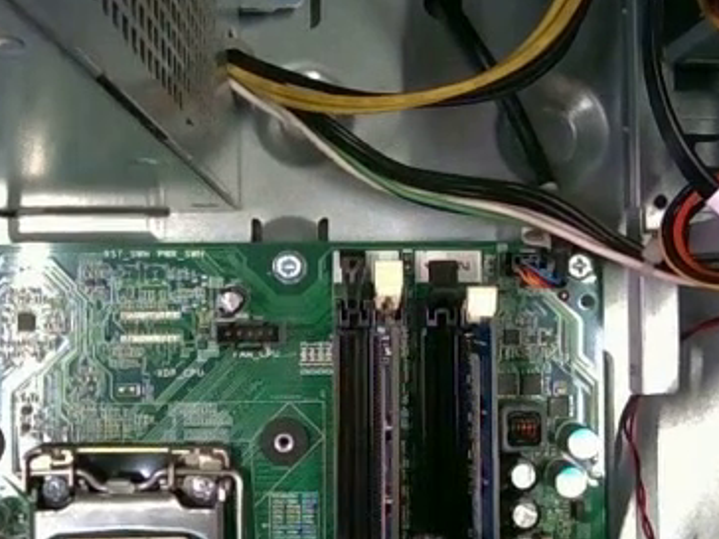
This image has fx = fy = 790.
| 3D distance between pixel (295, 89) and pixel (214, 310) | 2 inches |
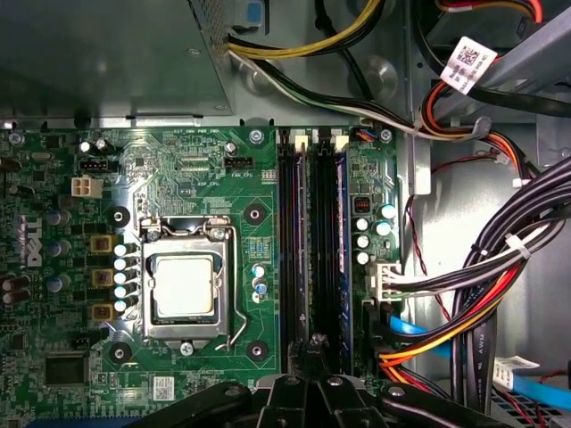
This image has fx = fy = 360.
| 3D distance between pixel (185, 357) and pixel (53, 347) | 3 inches |
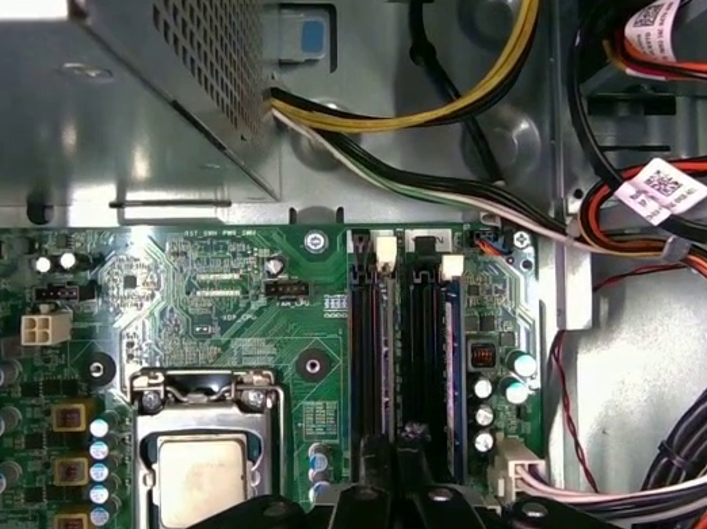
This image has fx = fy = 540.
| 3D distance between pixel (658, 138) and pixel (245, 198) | 6 inches |
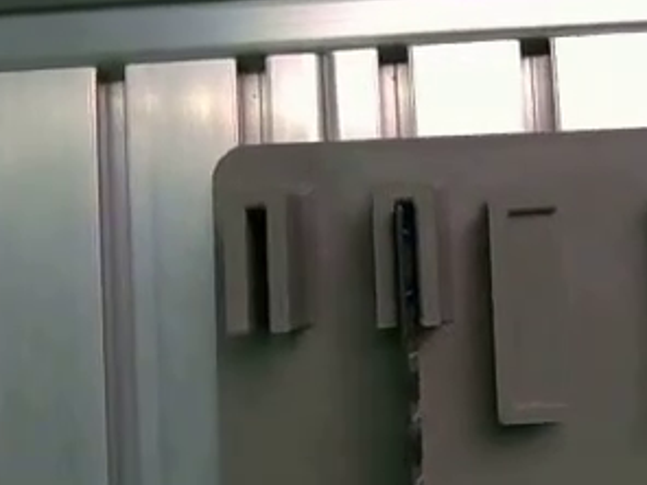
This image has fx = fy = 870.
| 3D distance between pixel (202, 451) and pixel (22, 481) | 2 inches |
